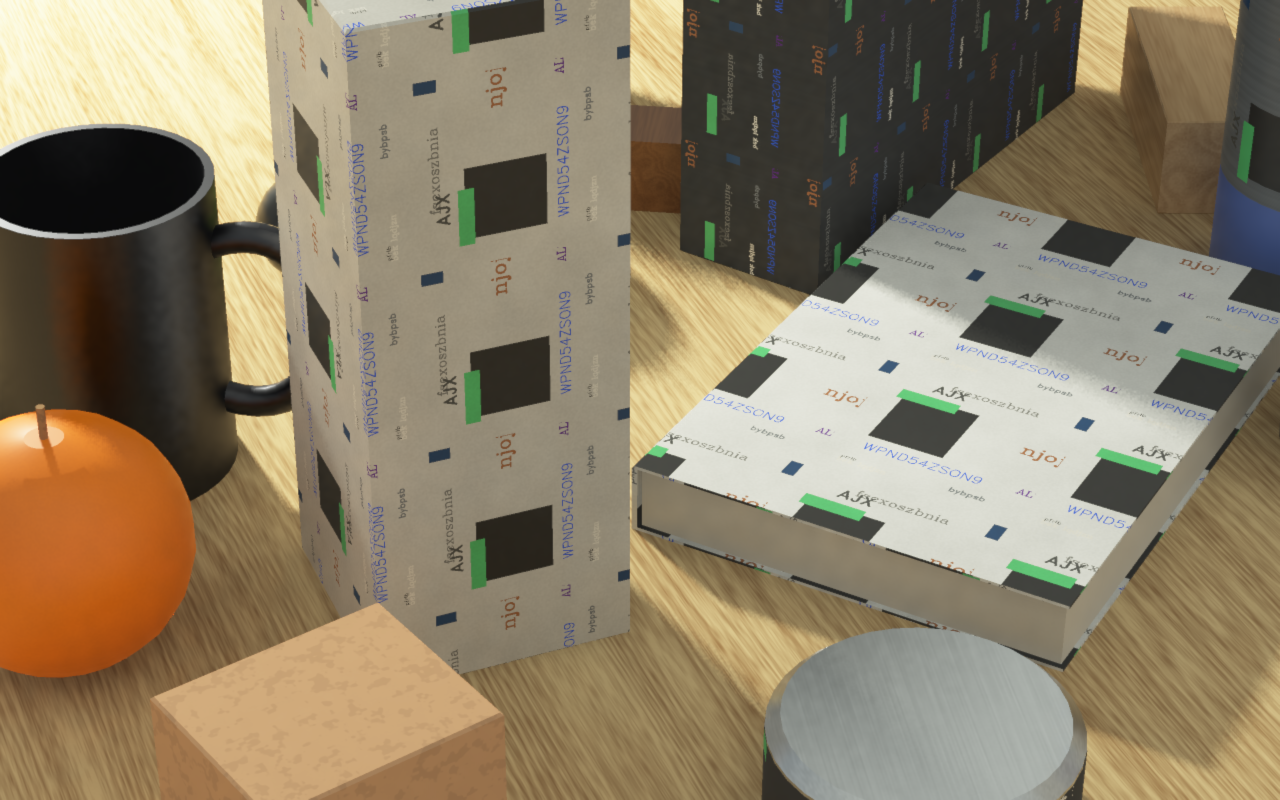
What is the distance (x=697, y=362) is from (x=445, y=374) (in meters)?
0.213

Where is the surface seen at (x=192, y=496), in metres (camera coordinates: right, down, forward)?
(-0.140, 0.030, 0.909)

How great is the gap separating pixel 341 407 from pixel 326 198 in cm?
6.5

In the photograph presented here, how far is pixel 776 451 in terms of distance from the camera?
89.1 cm

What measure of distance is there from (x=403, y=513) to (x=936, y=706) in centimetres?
15.5

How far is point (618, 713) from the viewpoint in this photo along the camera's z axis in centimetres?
82.1

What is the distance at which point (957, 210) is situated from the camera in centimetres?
102.0

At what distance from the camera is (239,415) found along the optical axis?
37.42 inches

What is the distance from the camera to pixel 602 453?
2.670 ft

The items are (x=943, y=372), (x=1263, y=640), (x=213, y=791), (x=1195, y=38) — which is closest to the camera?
(x=213, y=791)

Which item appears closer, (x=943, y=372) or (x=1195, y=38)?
(x=943, y=372)

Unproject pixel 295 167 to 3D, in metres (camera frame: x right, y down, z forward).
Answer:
(-0.094, -0.063, 0.792)

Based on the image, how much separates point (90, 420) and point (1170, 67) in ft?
1.508

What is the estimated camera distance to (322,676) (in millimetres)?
733

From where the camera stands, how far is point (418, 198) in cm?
74.8

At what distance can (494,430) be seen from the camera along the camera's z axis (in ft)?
2.608

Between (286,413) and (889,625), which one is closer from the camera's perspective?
(889,625)
